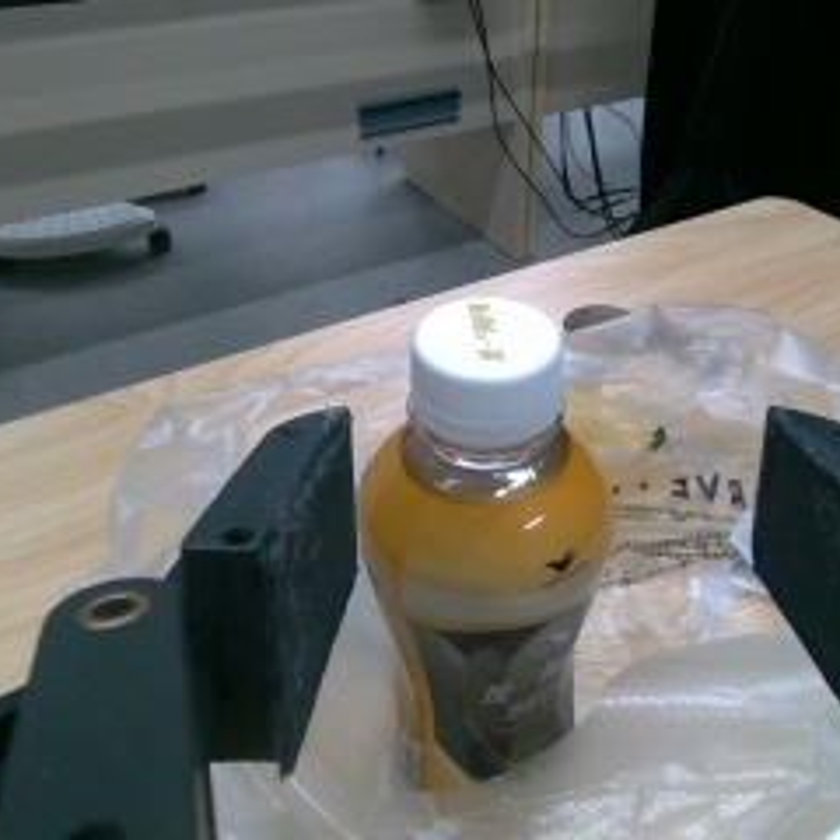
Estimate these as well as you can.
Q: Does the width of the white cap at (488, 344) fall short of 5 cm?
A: yes
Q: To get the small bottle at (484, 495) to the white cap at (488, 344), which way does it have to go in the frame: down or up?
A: up
